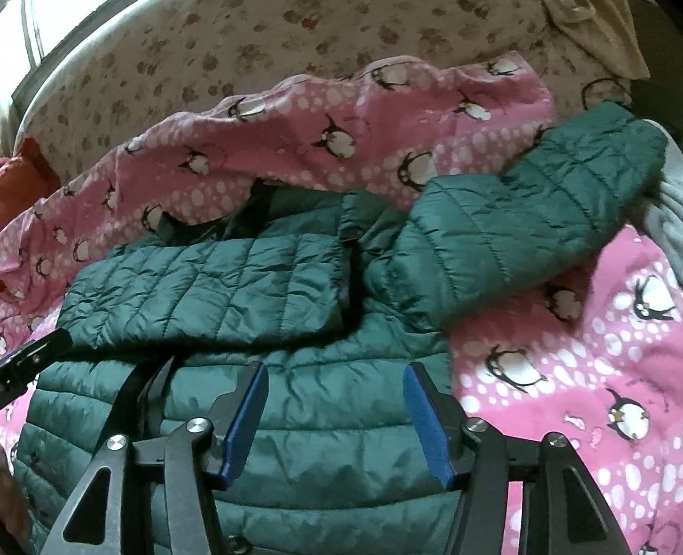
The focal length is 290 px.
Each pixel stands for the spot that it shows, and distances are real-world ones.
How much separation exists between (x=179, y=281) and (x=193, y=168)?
0.178m

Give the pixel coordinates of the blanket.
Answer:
[610,360]

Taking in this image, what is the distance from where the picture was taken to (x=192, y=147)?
315 millimetres

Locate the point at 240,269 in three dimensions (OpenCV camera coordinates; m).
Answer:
(-0.093, -0.008, 0.257)

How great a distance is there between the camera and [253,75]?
0.309 metres

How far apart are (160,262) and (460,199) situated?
314mm

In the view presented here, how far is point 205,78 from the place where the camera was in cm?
30.7

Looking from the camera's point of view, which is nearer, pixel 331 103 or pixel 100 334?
pixel 100 334

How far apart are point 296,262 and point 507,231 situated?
18.4cm

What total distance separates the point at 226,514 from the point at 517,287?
24.5cm

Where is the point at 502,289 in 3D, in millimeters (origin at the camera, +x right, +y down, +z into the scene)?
(118, 7, 189)

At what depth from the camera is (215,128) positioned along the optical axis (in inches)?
11.64

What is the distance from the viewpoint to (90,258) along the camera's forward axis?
36.2 cm

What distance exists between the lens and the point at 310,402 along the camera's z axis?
0.523ft

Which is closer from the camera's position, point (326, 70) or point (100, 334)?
point (100, 334)

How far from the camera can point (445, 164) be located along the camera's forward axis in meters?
0.310

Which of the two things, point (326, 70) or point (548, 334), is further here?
point (326, 70)

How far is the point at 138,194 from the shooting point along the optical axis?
343 mm
